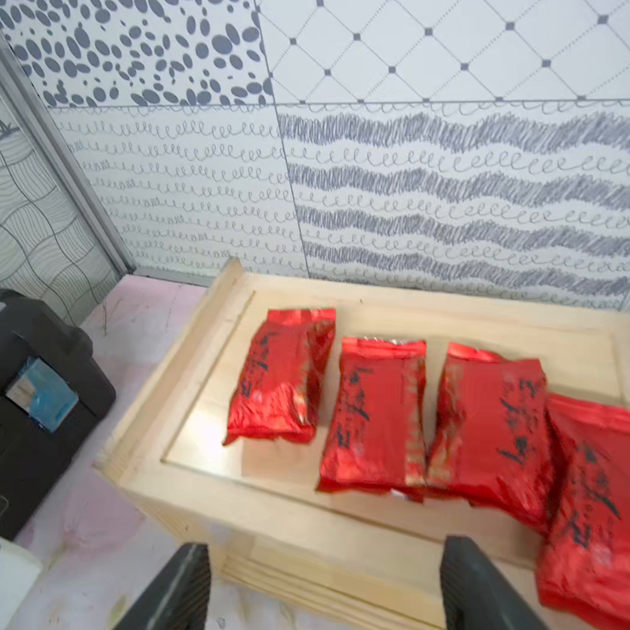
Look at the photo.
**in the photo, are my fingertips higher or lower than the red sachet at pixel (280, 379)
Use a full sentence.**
The fingertips are lower in the photo.

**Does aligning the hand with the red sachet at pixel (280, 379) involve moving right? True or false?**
False

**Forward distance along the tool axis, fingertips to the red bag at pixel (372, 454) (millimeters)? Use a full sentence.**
Projected onto the approach axis, the distance from the fingertips to the red bag at pixel (372, 454) comes to 95 mm.

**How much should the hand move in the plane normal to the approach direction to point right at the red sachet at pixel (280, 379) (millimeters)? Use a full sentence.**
Aligning the claw with the red sachet at pixel (280, 379) in the tool frame takes 25 mm to the left and 40 mm down.

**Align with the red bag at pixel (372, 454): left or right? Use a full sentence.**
To line up with the red bag at pixel (372, 454), the gripper must shift right.

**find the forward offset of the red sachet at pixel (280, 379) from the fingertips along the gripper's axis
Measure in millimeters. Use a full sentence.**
Along where the gripper points, the separation between its tips and the red sachet at pixel (280, 379) is 134 mm.

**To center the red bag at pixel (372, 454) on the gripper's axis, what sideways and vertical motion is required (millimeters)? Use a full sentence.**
The sideways and vertical offset from the gripper's axis to the red bag at pixel (372, 454) is 25 mm to the right and 56 mm down.

